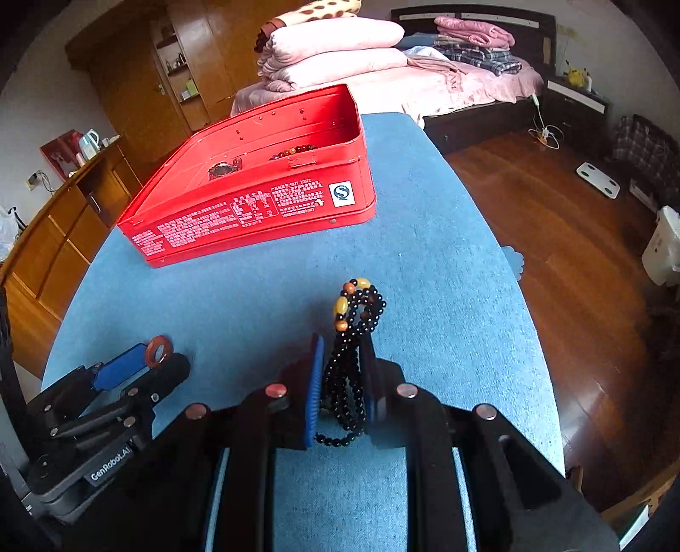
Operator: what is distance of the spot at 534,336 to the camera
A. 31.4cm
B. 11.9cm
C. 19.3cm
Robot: B
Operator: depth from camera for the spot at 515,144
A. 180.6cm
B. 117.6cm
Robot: B
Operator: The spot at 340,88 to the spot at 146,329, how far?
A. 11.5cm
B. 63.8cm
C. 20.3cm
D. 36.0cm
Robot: D
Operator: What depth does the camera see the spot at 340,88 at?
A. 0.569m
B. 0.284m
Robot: B
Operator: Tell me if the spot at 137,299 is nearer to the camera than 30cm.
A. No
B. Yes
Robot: B
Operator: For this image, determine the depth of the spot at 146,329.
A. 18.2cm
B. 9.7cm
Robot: A
